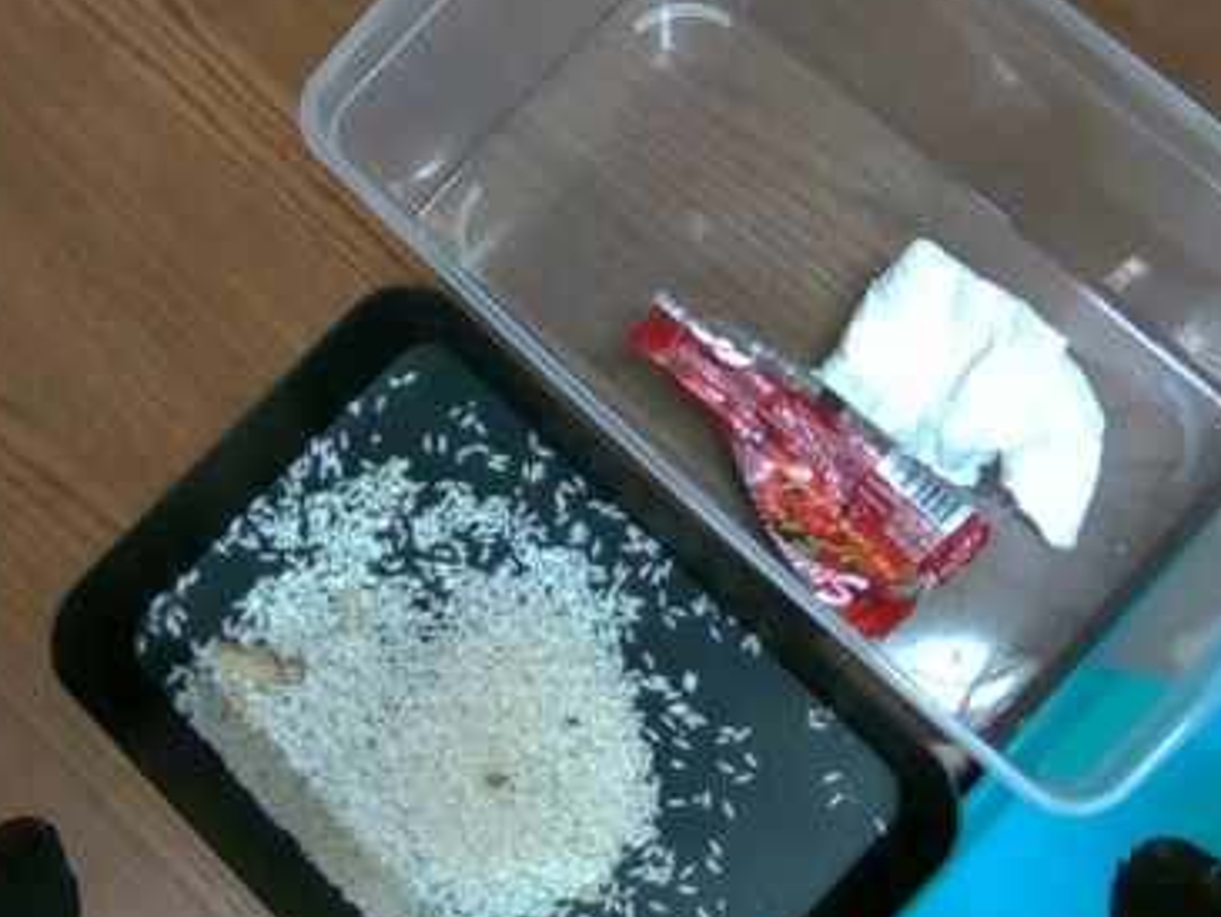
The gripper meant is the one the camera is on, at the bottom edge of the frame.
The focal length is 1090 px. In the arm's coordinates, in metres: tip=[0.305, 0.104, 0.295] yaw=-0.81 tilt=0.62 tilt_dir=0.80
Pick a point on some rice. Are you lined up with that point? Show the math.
Rice: pixel (436, 744)
Spot straight below the gripper: (620, 733)
Error right in the image: about -0.067 m
Error up in the image: about -0.005 m
Image right, in the arm's axes = (cos(yaw), sin(yaw)) = (cos(-0.81), sin(-0.81)) = (0.689, -0.724)
Image up, in the arm's axes = (-sin(yaw), cos(yaw)) = (0.724, 0.689)
Move = error right * image right + error up * image up = -0.067 * (0.689, -0.724) + (-0.005) * (0.724, 0.689) = (-0.050, 0.045) m
Target = tip + move = (0.305, 0.104) + (-0.050, 0.045) = (0.255, 0.149) m
Distance to move = sqrt((-0.050)^2 + 0.045^2) = 0.067 m
Lined up (within 0.02 m)? 0.067 >= 0.02, so no
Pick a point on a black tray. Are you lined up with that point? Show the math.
Black tray: pixel (406, 322)
Spot straight below the gripper: (620, 733)
Error right in the image: about -0.082 m
Error up in the image: about 0.153 m
Image right, in the arm's axes = (cos(yaw), sin(yaw)) = (cos(-0.81), sin(-0.81)) = (0.689, -0.724)
Image up, in the arm's axes = (-sin(yaw), cos(yaw)) = (0.724, 0.689)
Move = error right * image right + error up * image up = -0.082 * (0.689, -0.724) + 0.153 * (0.724, 0.689) = (0.054, 0.165) m
Target = tip + move = (0.305, 0.104) + (0.054, 0.165) = (0.359, 0.269) m
Distance to move = sqrt(0.054^2 + 0.165^2) = 0.174 m
Lined up (within 0.02 m)? 0.174 >= 0.02, so no
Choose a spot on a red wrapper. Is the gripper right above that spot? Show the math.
Red wrapper: pixel (881, 530)
Spot straight below the gripper: (620, 733)
Error right in the image: about 0.087 m
Error up in the image: about 0.068 m
Image right, in the arm's axes = (cos(yaw), sin(yaw)) = (cos(-0.81), sin(-0.81)) = (0.689, -0.724)
Image up, in the arm's axes = (-sin(yaw), cos(yaw)) = (0.724, 0.689)
Move = error right * image right + error up * image up = 0.087 * (0.689, -0.724) + 0.068 * (0.724, 0.689) = (0.109, -0.016) m
Target = tip + move = (0.305, 0.104) + (0.109, -0.016) = (0.414, 0.088) m
Distance to move = sqrt(0.109^2 + (-0.016)^2) = 0.110 m
Lined up (within 0.02 m)? 0.110 >= 0.02, so no
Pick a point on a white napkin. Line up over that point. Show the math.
White napkin: pixel (948, 366)
Spot straight below the gripper: (620, 733)
Error right in the image: about 0.112 m
Error up in the image: about 0.125 m
Image right, in the arm's axes = (cos(yaw), sin(yaw)) = (cos(-0.81), sin(-0.81)) = (0.689, -0.724)
Image up, in the arm's axes = (-sin(yaw), cos(yaw)) = (0.724, 0.689)
Move = error right * image right + error up * image up = 0.112 * (0.689, -0.724) + 0.125 * (0.724, 0.689) = (0.168, 0.005) m
Target = tip + move = (0.305, 0.104) + (0.168, 0.005) = (0.473, 0.109) m
Distance to move = sqrt(0.168^2 + 0.005^2) = 0.168 m
Already lined up (within 0.02 m)? 0.168 >= 0.02, so no
